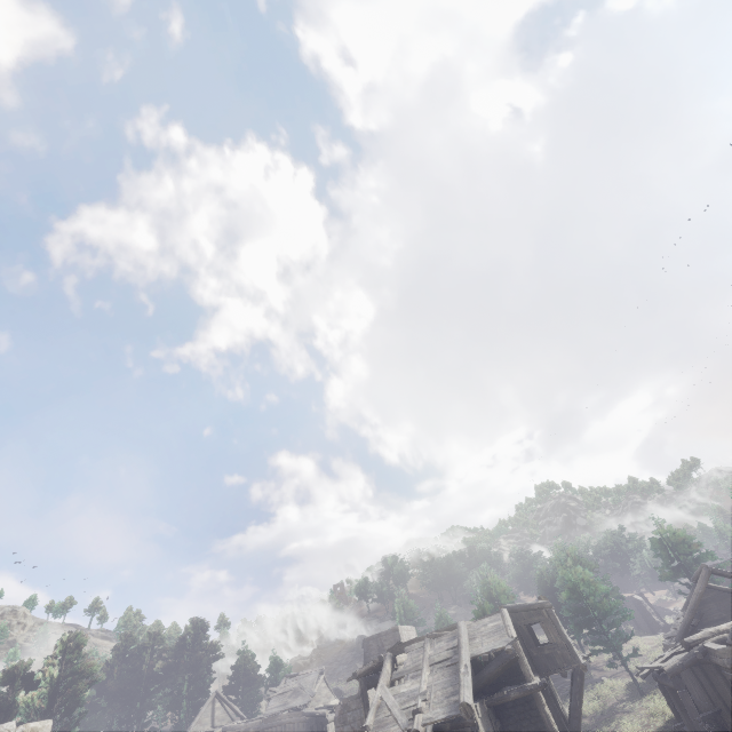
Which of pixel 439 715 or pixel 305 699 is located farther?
pixel 305 699

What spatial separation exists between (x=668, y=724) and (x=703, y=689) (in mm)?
4397

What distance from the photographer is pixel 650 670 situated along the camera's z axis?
20.5 meters

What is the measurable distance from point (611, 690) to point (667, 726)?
9295 millimetres

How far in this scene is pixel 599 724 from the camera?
26.3m

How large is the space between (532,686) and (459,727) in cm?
368

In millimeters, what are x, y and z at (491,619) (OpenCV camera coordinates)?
(6731, 13617, 19672)

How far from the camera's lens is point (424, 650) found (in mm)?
19484

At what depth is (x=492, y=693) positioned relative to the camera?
1764cm

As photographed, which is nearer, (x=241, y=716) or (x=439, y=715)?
(x=439, y=715)

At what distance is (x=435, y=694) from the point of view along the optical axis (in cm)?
1614

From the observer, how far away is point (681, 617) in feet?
82.1

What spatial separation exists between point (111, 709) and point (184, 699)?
874 centimetres

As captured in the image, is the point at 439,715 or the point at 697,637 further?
the point at 697,637

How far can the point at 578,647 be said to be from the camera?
48.6 m

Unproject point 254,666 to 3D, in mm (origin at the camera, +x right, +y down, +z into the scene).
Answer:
(-19519, 52551, 64062)

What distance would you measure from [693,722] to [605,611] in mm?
14575

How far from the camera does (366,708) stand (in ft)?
66.2

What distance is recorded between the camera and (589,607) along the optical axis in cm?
3075

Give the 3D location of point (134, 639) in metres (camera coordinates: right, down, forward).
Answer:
(-38.34, 45.35, 60.59)

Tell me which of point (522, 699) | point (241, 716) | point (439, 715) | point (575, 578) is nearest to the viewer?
point (439, 715)

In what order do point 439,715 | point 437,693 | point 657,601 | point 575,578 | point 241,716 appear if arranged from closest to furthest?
point 439,715 → point 437,693 → point 575,578 → point 241,716 → point 657,601

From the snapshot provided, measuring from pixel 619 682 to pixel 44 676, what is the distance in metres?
50.9
